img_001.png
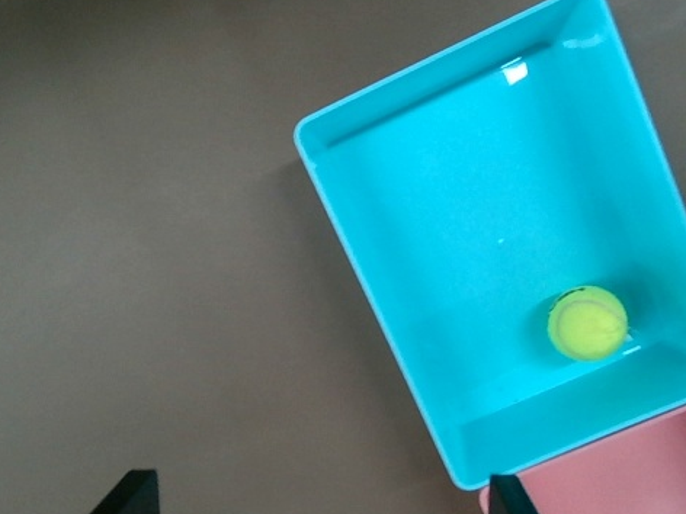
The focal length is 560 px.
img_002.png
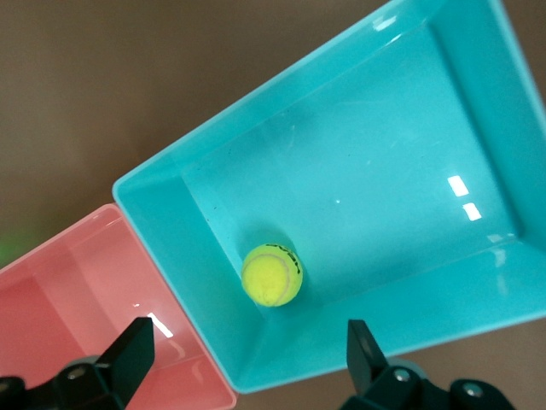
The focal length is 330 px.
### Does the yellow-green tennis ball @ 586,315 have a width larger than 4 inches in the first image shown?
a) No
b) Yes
a

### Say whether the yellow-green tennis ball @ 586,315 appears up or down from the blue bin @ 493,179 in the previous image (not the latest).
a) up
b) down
b

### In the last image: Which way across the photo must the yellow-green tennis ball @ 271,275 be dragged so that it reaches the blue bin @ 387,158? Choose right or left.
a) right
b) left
a

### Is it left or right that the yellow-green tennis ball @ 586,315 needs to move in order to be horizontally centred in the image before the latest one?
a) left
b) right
a

